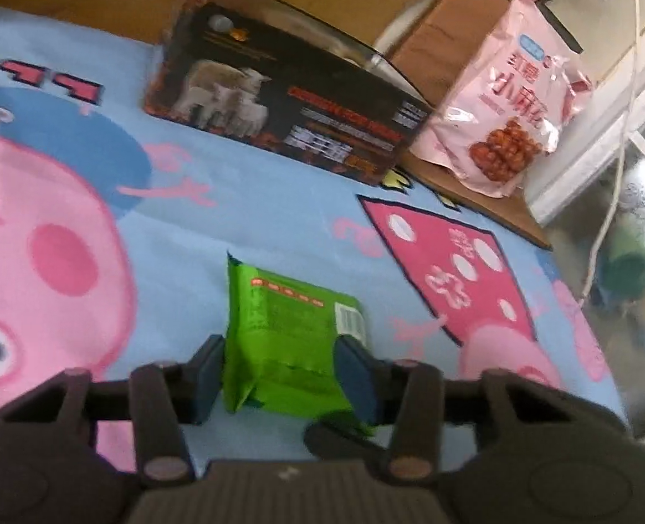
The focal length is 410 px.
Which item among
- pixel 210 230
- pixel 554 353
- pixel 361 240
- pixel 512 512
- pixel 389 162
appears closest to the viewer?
pixel 512 512

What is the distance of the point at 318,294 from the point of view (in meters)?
0.188

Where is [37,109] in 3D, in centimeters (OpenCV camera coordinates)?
(-15.5, -8.4, 17.6)

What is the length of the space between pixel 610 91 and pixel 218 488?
0.759 metres

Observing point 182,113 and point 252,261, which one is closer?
point 252,261

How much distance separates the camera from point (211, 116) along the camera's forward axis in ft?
0.797

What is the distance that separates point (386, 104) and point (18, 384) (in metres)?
0.269

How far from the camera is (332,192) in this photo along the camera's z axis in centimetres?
28.8

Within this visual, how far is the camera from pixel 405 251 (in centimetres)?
29.4

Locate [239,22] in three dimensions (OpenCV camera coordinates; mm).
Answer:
(-45, -135, 201)

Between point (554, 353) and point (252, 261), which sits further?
point (554, 353)

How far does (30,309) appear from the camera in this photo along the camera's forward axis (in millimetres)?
121

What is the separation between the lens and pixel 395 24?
1.296 ft

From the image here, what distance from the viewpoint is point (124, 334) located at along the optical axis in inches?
5.50

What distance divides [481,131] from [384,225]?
21.1 centimetres

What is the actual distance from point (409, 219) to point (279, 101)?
14.5cm

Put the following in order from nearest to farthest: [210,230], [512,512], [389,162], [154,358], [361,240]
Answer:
[512,512]
[154,358]
[210,230]
[361,240]
[389,162]

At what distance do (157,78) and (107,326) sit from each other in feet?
0.515

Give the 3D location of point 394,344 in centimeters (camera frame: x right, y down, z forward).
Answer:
(4.0, 4.6, 22.4)

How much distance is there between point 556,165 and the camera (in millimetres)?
633

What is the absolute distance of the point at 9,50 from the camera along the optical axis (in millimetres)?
187

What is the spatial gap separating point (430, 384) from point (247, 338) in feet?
0.254
